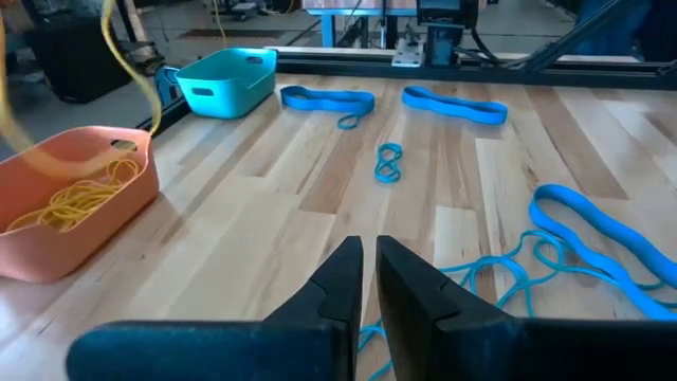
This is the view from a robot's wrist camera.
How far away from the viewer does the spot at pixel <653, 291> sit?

235 millimetres

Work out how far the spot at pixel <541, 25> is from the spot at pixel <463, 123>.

4342 millimetres

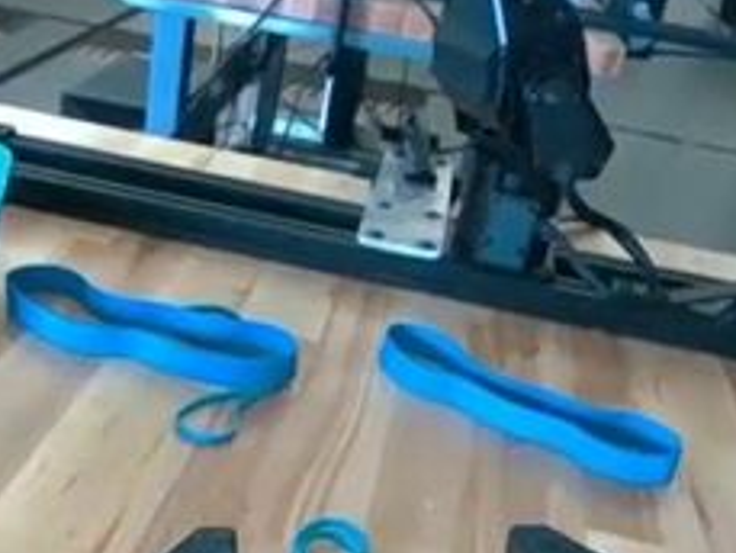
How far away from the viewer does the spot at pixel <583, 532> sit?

421 millimetres

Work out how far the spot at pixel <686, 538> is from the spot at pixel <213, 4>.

1342 millimetres

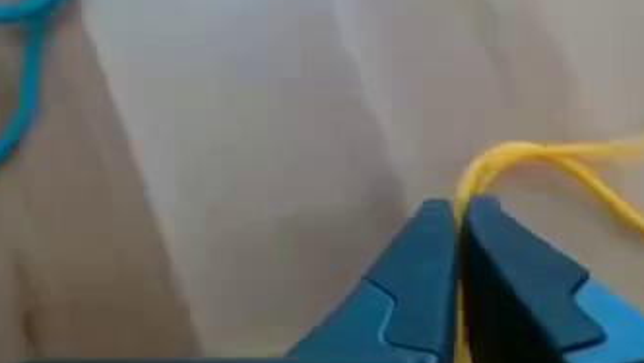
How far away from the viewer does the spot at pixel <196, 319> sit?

117 millimetres

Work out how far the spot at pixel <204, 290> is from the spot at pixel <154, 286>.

9 millimetres

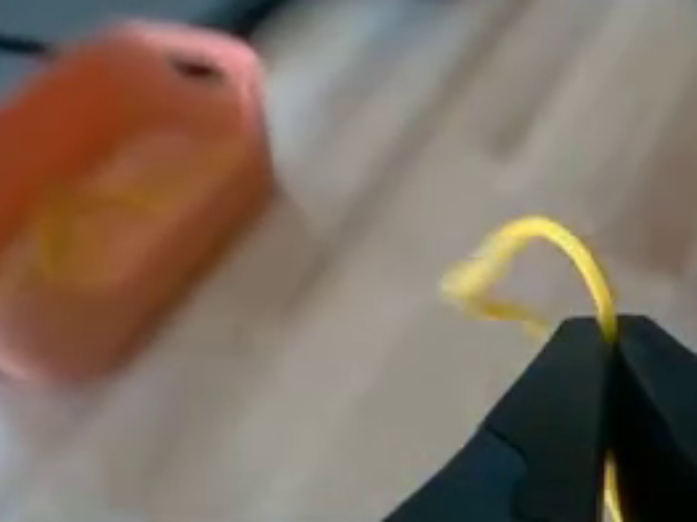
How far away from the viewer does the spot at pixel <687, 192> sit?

334 millimetres

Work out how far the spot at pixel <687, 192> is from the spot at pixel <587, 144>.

54 millimetres

